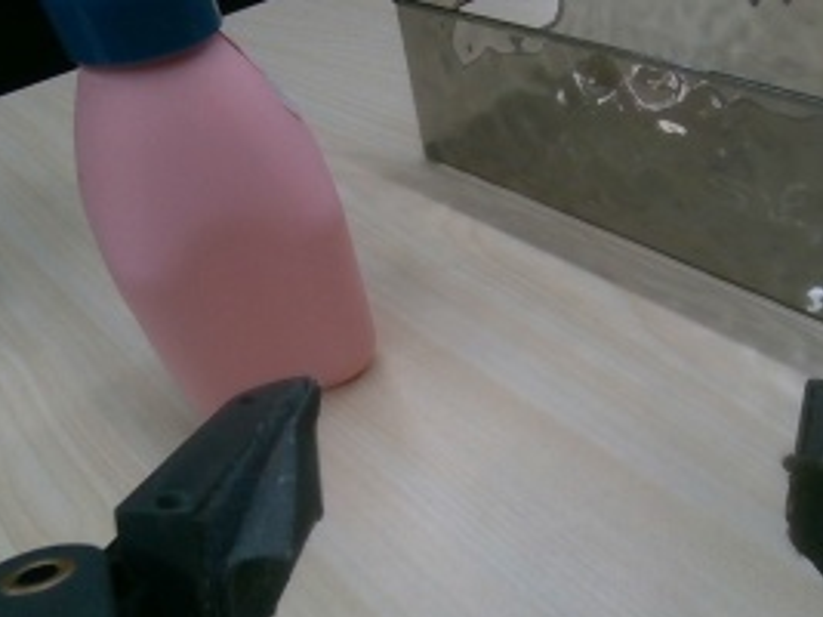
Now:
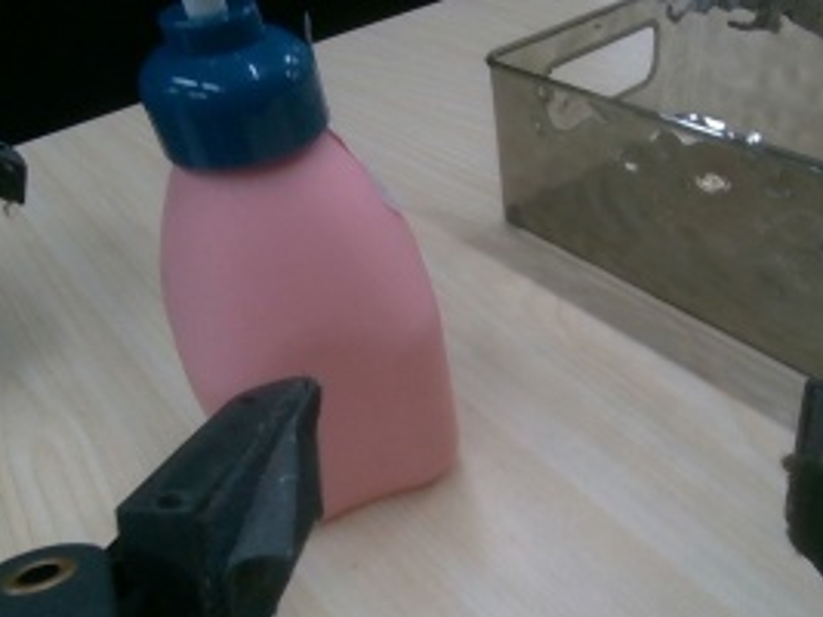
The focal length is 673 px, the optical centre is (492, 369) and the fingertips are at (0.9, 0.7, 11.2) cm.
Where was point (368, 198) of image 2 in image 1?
[264, 96]
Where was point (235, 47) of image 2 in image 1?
out of view
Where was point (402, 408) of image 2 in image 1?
[313, 299]
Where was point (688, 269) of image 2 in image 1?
[590, 182]
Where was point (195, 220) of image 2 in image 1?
[104, 117]
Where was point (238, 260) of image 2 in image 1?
[145, 152]
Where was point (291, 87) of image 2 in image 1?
out of view
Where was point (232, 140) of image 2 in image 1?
[130, 35]
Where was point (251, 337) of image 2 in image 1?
[164, 227]
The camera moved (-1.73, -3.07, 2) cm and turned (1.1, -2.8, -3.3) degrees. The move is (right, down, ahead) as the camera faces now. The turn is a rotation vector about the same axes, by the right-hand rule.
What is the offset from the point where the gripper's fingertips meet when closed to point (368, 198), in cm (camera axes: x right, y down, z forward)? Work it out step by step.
Match in image 1: (264, 96)
Lens distortion: small
Without the rotation = (264, 96) rotated by (-1.1, 2.8, 3.3) degrees = (317, 103)
Parallax in y = 103 − 198 = -95 px
Pixels from centre = 103 − 369 = -266 px
Depth = (focal length × move down − pixels from centre × move ahead) ÷ parallax = (673 × (-3.07) − (-266) × 2) ÷ (-95) = (-2066.11 − (-532)) ÷ (-95) = -1534.11 ÷ (-95) = 16.1 cm
Right of the camera = (x − centre x) × depth ÷ focal length = (368 − 492) × 16.1 ÷ 673 = -3.0 cm
Down from the camera = (y − centre y) × depth ÷ focal length = (198 − 369) × 16.1 ÷ 673 = -4.1 cm
Offset = (right, down, depth) − fingertips = (-3.0, -4.1, 16.1) − (0.9, 0.7, 11.2) = (-3.9, -4.8, 4.9) cm
Between the fingers? no
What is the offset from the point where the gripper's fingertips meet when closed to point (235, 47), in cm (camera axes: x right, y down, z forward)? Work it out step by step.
Match in image 1: out of view, so can't triangulate
Depth by eye ≈ 13.5 cm
Right of the camera = (x − centre x) × depth ÷ focal length = (235 − 492) × 13.5 ÷ 673 = -5.2 cm
Down from the camera = (y − centre y) × depth ÷ focal length = (47 − 369) × 13.5 ÷ 673 = -6.5 cm
Offset = (right, down, depth) − fingertips = (-5.2, -6.5, 13.5) − (0.9, 0.7, 11.2) = (-6.1, -7.2, 2.3) cm
Between the fingers? no
